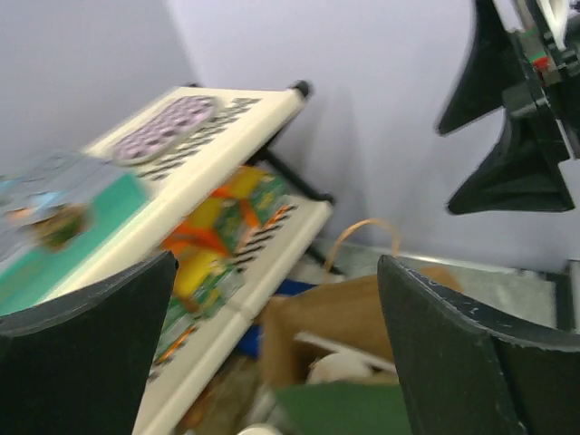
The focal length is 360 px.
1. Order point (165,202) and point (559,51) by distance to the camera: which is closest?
point (559,51)
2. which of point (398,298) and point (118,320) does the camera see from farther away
point (398,298)
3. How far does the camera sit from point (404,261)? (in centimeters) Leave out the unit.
77.0
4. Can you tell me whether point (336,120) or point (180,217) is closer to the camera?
point (180,217)
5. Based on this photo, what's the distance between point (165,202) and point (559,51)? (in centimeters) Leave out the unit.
32.0
